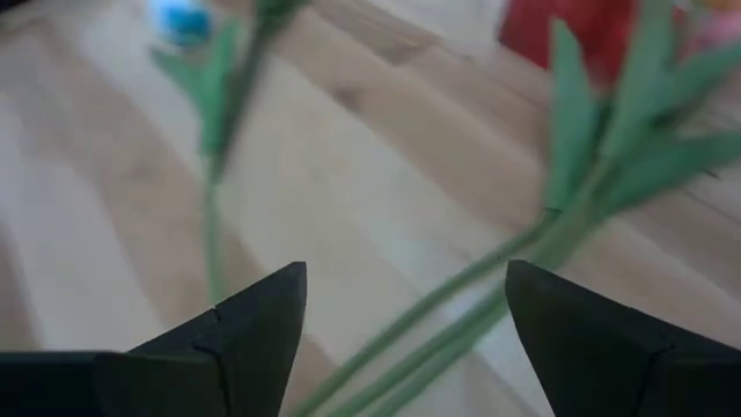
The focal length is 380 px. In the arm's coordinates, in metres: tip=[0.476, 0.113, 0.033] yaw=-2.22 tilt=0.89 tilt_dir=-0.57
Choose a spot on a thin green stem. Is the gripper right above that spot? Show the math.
Thin green stem: at (482, 266)
Going straight down, the gripper lands at: (409, 316)
Offset right in the picture ≈ 0.031 m
Offset up in the picture ≈ 0.020 m
Picture right, in the arm's axes = (cos(yaw), sin(yaw)) = (cos(-2.22), sin(-2.22)) = (-0.605, -0.797)
Picture up, in the arm's axes = (-sin(yaw), cos(yaw)) = (0.797, -0.605)
Move = offset right · picture right + offset up · picture up = 0.031 · (-0.605, -0.797) + 0.020 · (0.797, -0.605) = (-0.003, -0.037) m
Goal = tip + move = (0.476, 0.113) + (-0.003, -0.037) = (0.473, 0.076) m
Distance to move = √((-0.003)² + (-0.037)²) = 0.037 m
Lined up (within 0.02 m)? 0.037 ≥ 0.02, so no
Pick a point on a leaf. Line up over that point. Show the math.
Leaf: at (574, 110)
Going straight down, the gripper lands at: (409, 316)
Offset right in the picture ≈ 0.079 m
Offset up in the picture ≈ 0.085 m
Picture right, in the arm's axes = (cos(yaw), sin(yaw)) = (cos(-2.22), sin(-2.22)) = (-0.605, -0.797)
Picture up, in the arm's axes = (-sin(yaw), cos(yaw)) = (0.797, -0.605)
Move = offset right · picture right + offset up · picture up = 0.079 · (-0.605, -0.797) + 0.085 · (0.797, -0.605) = (0.020, -0.114) m
Goal = tip + move = (0.476, 0.113) + (0.020, -0.114) = (0.496, -0.001) m
Distance to move = √(0.020² + (-0.114)²) = 0.116 m
Lined up already (within 0.02 m)? 0.116 ≥ 0.02, so no
